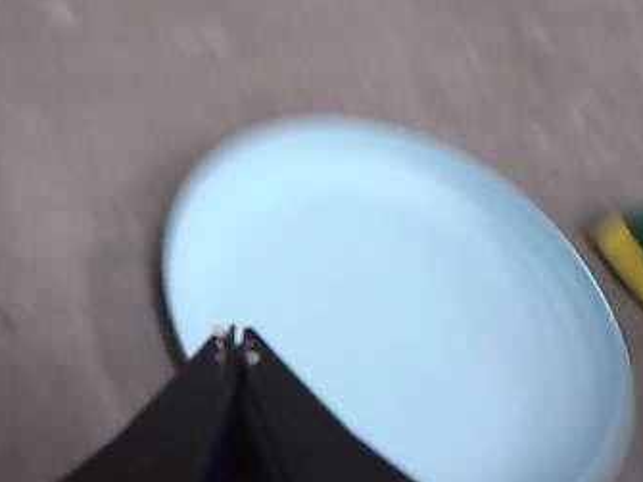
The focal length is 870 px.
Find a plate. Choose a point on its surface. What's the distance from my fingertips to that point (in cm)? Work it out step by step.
Where the fingertips would meet: at (234, 358), depth ~ 13.3 cm
Plate: at (423, 296), depth ~ 39.2 cm
Forward = object depth - fingertip depth = 39.2 - 13.3 = 25.9 cm
Right of the fingertips ~ 8.5 cm
Down from the fingertips ~ 2.5 cm
Straight-line distance = sqrt(forward**2 + right**2 + down**2) = sqrt(25.9**2 + 8.5**2 + 2.5**2) = 27.4 cm
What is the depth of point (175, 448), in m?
0.09
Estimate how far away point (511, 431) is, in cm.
35.4
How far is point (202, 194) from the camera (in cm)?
37.4
